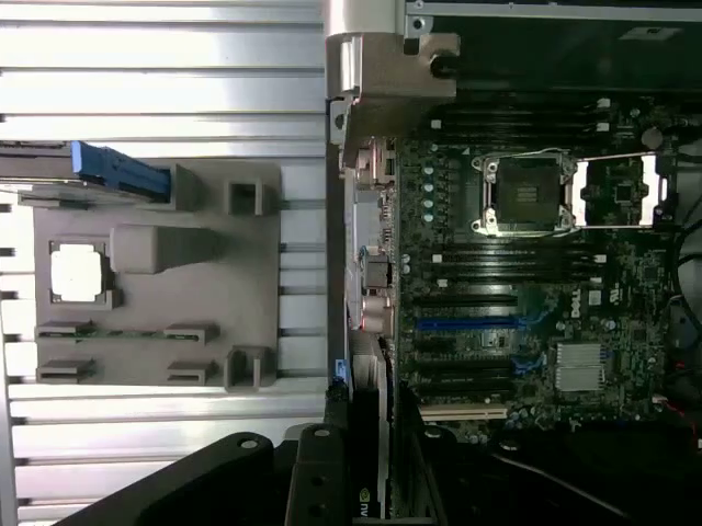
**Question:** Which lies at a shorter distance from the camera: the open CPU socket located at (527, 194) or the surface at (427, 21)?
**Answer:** The surface at (427, 21)

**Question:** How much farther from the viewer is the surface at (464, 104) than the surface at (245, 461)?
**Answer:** 287mm

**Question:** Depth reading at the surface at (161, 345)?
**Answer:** 392mm

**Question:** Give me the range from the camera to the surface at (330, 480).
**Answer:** 83mm

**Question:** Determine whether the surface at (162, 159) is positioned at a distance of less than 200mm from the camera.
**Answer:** No

